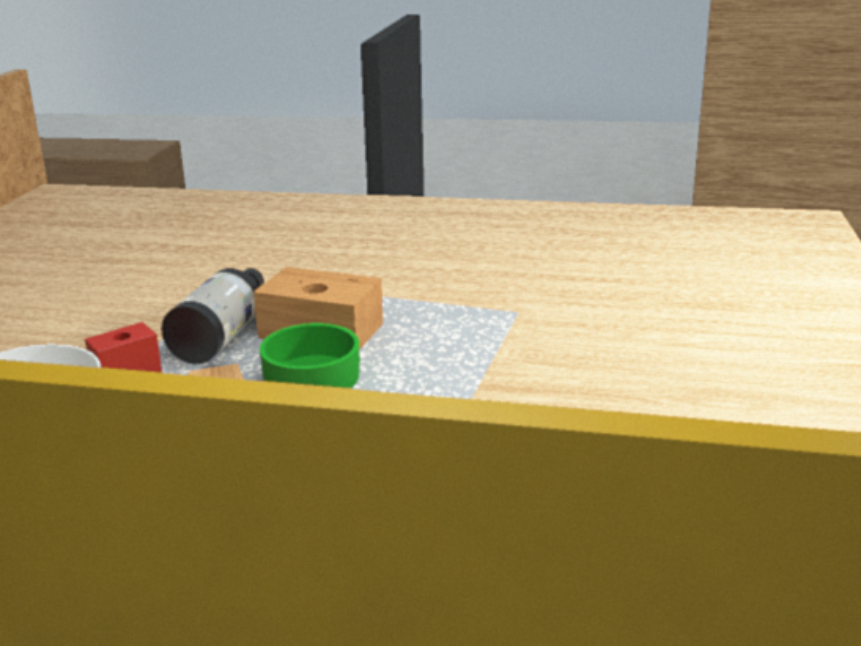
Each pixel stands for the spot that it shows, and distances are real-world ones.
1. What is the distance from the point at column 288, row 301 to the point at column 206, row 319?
9.3 cm
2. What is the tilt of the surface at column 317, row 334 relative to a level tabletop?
89°
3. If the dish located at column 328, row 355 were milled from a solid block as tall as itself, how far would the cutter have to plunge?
3.5 cm
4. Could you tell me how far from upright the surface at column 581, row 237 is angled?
90°
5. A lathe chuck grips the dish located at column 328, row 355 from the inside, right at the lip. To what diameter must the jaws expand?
9.1 cm
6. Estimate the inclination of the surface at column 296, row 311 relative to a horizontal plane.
90°
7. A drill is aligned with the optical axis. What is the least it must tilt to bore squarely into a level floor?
64°
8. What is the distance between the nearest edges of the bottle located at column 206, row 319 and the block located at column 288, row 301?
0.8 cm
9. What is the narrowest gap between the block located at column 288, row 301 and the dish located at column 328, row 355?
1.3 cm
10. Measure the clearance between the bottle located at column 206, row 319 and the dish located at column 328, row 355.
5.0 cm
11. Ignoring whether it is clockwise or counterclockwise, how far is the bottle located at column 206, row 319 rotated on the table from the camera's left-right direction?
75°
